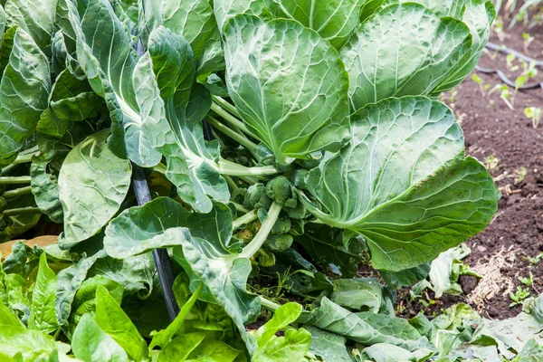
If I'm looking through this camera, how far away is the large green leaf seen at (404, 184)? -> 1.33 m
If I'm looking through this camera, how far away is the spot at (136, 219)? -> 1.28 m
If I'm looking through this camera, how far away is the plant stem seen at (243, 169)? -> 1.48 m
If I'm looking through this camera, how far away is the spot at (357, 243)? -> 1.67 m
